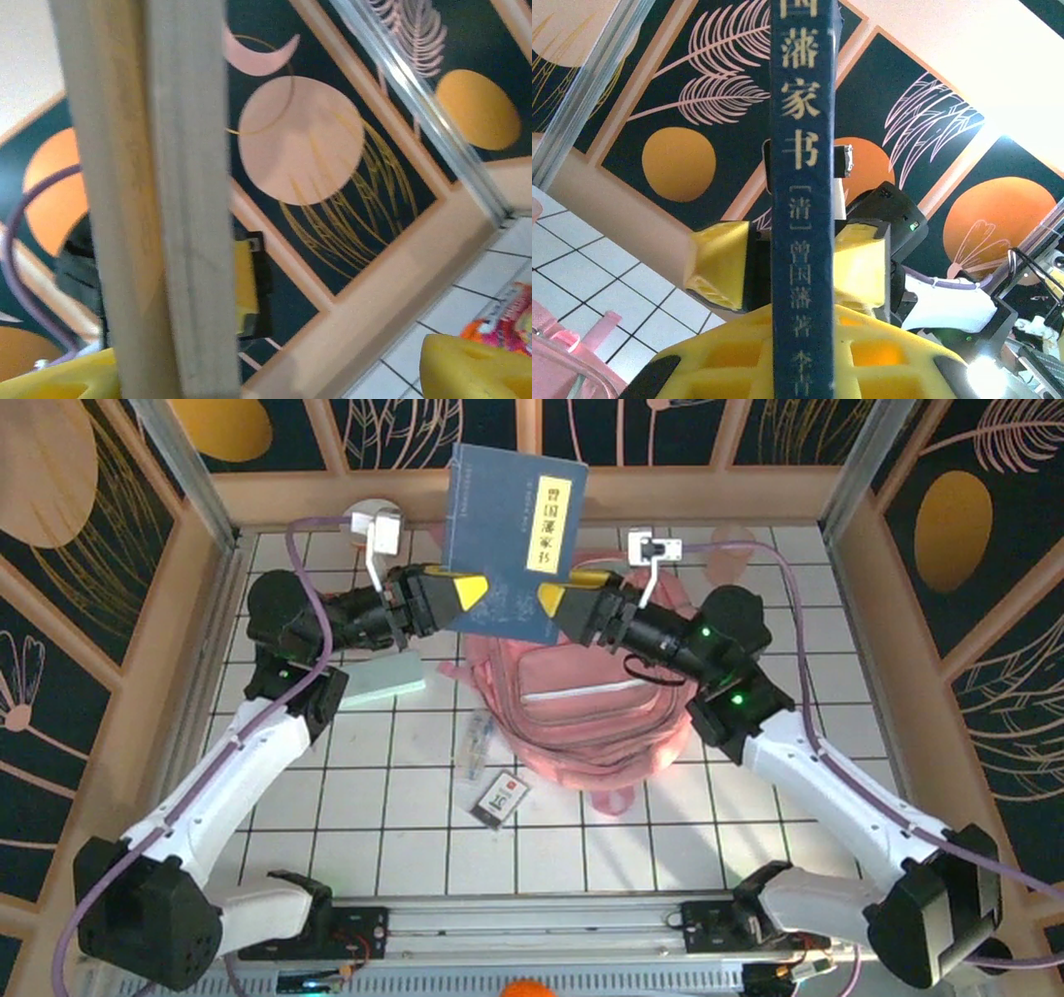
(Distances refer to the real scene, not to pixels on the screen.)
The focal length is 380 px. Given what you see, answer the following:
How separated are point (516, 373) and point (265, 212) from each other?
2.232 feet

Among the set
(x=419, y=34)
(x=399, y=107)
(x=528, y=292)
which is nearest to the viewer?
(x=528, y=292)

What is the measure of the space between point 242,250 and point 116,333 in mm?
112

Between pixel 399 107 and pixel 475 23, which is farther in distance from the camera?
pixel 399 107

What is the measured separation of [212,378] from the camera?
64 millimetres

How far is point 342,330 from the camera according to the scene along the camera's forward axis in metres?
0.77

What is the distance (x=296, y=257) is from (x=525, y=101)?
1.565 feet

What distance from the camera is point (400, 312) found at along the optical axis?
768 millimetres

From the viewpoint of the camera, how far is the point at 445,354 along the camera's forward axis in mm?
76

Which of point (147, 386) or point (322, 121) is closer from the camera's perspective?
point (147, 386)

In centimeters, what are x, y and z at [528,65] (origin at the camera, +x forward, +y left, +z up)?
(56.1, -39.2, 20.0)

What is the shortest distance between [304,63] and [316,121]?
0.11 metres

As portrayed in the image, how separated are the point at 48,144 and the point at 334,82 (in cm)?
54.4

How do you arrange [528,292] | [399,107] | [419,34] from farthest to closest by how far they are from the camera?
[399,107] > [419,34] > [528,292]

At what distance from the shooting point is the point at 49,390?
72 millimetres

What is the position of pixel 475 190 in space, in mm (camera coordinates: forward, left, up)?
(816, -459, 19)

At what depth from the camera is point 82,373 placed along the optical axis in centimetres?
7.3

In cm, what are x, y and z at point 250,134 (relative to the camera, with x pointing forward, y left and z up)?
(73.9, 2.8, 12.3)

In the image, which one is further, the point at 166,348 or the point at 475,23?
the point at 475,23

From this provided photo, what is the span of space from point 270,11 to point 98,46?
2.502 ft

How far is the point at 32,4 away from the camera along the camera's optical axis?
684 millimetres

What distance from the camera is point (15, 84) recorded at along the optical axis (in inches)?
26.80

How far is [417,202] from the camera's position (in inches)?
31.60
